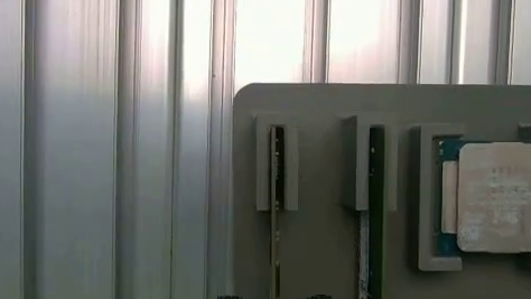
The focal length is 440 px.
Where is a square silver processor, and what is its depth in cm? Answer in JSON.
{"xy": [511, 207], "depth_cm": 17.1}
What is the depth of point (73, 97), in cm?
18.8
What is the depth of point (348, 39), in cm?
18.9
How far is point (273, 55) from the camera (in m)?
0.188
